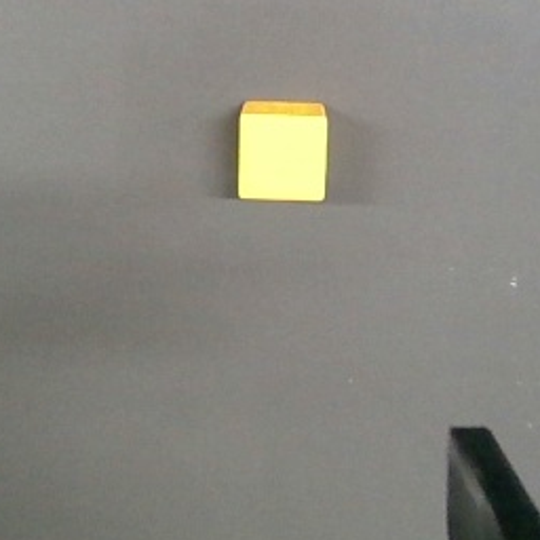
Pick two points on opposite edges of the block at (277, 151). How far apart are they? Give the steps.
True size ≈ 5.2 cm
Opposite edges: (237, 151), (328, 151)
Apparent size = 328 - 237 = 91 px
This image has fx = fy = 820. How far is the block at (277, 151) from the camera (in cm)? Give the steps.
Distance from the camera = focal length · true size / apparent size = 820 · 5.2 / 91 = 46.9 cm
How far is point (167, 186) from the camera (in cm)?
52.6
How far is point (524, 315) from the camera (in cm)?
53.9
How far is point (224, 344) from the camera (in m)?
0.549
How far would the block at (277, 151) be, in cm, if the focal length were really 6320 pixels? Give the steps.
Distance from the camera = focal length · true size / apparent size = 6320 · 5.2 / 91 = 361.1 cm
